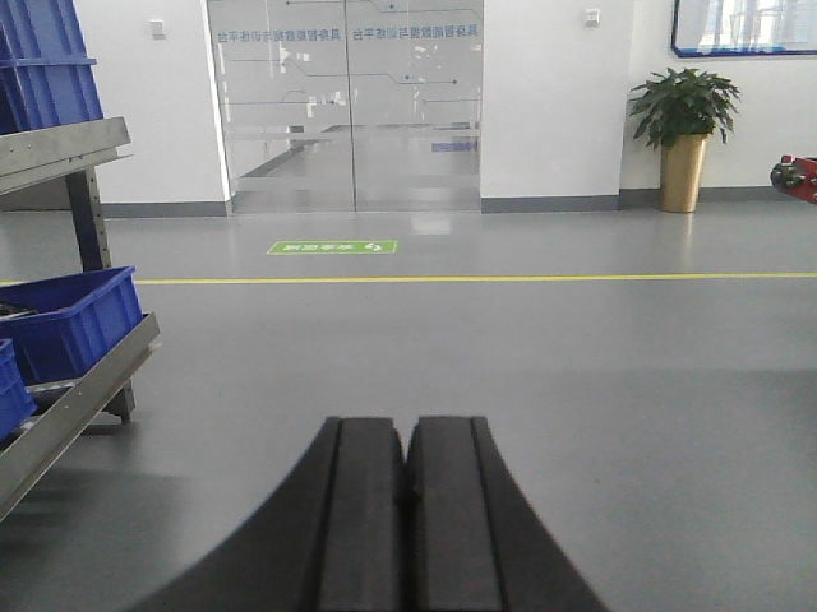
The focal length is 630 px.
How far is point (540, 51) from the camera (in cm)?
392.8
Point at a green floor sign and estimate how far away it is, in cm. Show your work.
Location: (333, 246)
Endpoints: (269, 247), (397, 247)
Span in pixels = 397 − 269 = 128 px
Actual span ≈ 72.7 cm
Distance = focal length × actual span / span in pixels = 630 × 72.7 / 128 = 357.8 cm
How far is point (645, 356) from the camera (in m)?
2.192
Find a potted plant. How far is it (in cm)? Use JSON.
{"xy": [683, 107], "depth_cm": 384.4}
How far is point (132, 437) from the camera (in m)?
1.786
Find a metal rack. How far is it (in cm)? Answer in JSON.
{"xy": [77, 397], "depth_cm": 131.5}
